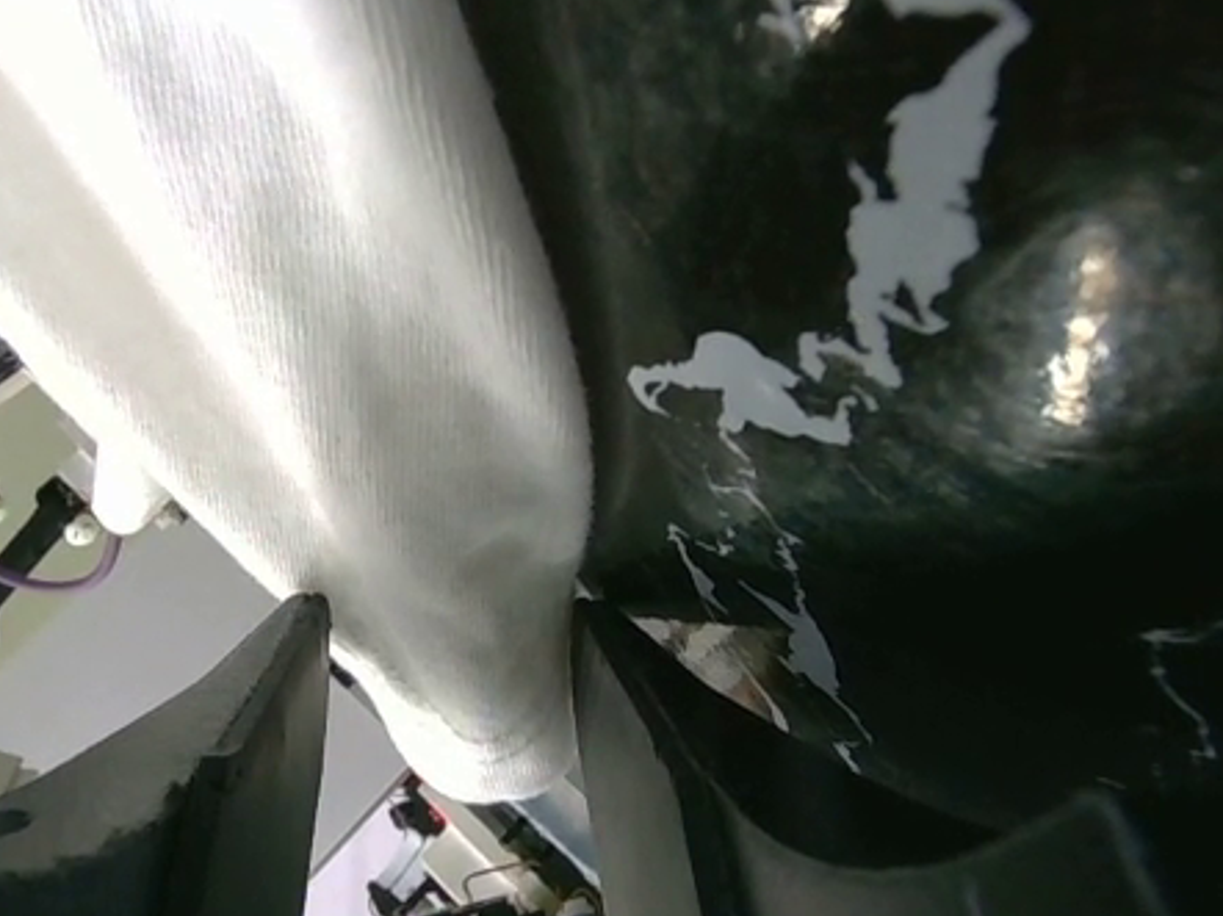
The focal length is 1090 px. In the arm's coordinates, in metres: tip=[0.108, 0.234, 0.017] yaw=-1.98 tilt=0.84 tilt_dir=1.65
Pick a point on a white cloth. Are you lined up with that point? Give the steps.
White cloth: at (134, 56)
Spot straight below the gripper: (449, 617)
Error right in the image ≈ -0.035 m
Error up in the image ≈ 0.079 m
Image right, in the arm's axes = (cos(yaw), sin(yaw)) = (cos(-1.98), sin(-1.98)) = (-0.398, -0.917)
Image up, in the arm's axes = (-sin(yaw), cos(yaw)) = (0.917, -0.398)
Move = error right × image right + error up × image up = -0.035 × (-0.398, -0.917) + 0.079 × (0.917, -0.398) = (0.086, 0.001) m
New position = tip + move = (0.108, 0.234) + (0.086, 0.001) = (0.194, 0.235) m
Length of the move = √(0.086² + 0.001²) = 0.086 m
Lined up (within 0.02 m)? 0.086 ≥ 0.02, so no
